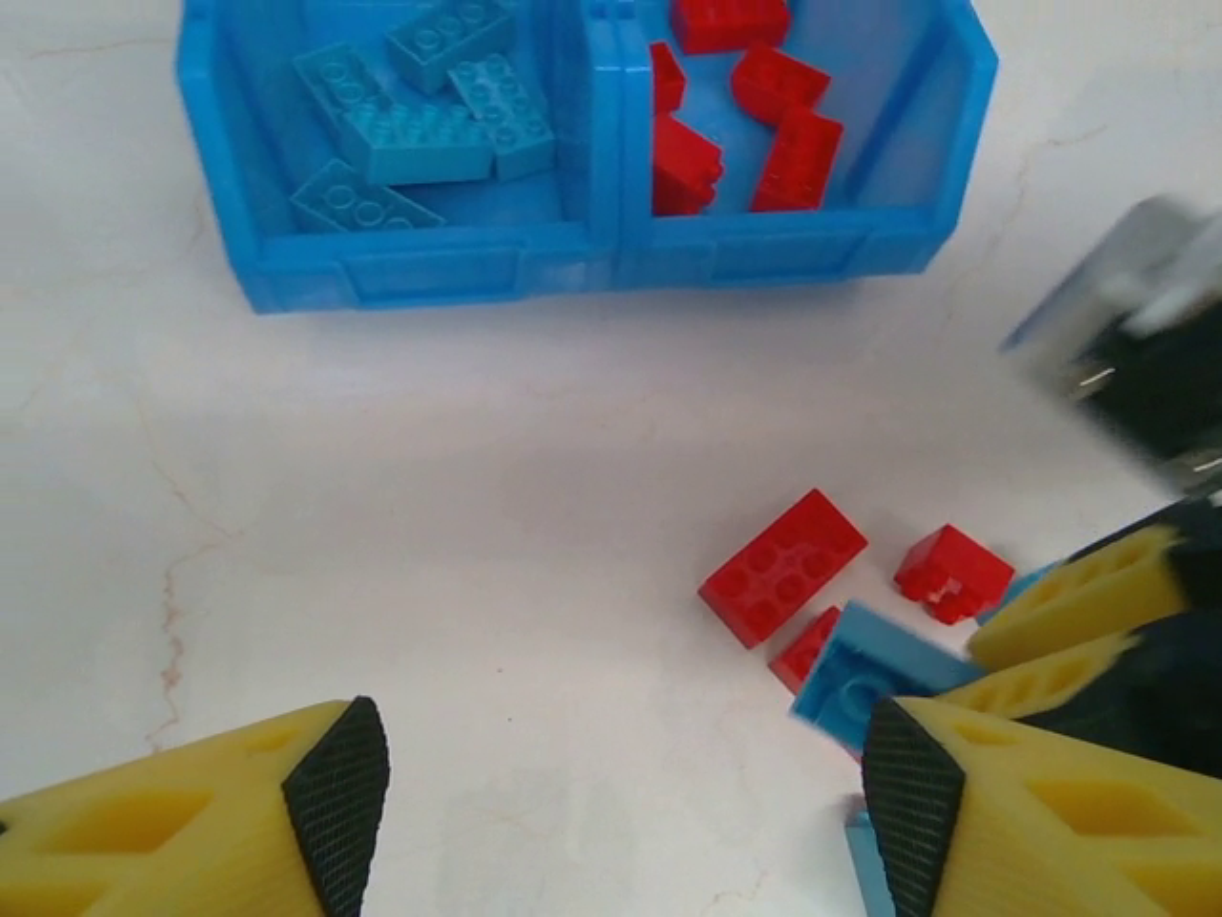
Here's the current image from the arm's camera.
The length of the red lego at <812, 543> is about 6.4 cm.
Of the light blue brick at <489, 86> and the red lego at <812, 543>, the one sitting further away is the light blue brick.
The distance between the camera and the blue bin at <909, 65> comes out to 33.3 cm.
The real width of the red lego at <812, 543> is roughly 3.1 cm.
